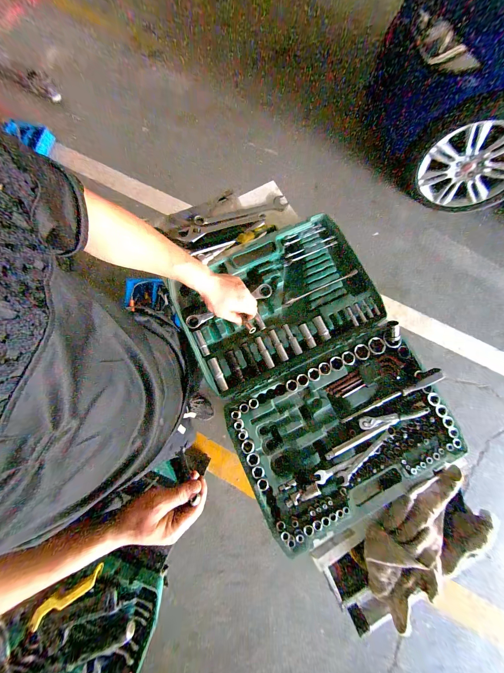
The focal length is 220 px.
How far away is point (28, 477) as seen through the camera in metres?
0.188

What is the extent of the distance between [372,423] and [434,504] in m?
0.184

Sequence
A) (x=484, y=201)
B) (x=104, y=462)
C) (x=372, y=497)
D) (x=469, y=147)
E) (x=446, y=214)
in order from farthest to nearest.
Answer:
(x=446, y=214) → (x=484, y=201) → (x=469, y=147) → (x=372, y=497) → (x=104, y=462)

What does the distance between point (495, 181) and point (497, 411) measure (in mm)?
1206

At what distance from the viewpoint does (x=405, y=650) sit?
45.62 inches

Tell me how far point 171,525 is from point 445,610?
5.582 feet

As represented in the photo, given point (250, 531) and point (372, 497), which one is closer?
point (372, 497)

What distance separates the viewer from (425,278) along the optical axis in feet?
4.672

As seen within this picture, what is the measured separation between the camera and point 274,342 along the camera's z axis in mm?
507

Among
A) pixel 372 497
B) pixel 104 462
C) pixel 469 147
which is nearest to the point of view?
pixel 104 462

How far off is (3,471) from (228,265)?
467 millimetres

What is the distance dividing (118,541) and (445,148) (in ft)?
6.038

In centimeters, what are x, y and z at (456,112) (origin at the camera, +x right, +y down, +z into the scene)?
(92.4, -101.2, 98.6)

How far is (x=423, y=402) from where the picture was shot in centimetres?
46.5

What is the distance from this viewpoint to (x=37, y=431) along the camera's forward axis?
0.612ft

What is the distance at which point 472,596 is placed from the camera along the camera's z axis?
111.0 cm

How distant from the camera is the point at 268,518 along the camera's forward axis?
42.7 cm

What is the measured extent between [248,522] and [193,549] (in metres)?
0.295

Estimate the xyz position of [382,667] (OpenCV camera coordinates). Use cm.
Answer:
(64.4, 162.5, 109.9)

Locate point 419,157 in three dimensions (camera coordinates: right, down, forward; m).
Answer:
(0.905, -0.965, 1.184)

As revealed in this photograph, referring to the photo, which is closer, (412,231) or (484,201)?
(484,201)

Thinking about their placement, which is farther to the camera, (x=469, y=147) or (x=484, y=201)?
(x=484, y=201)

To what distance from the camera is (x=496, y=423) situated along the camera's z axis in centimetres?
119.7
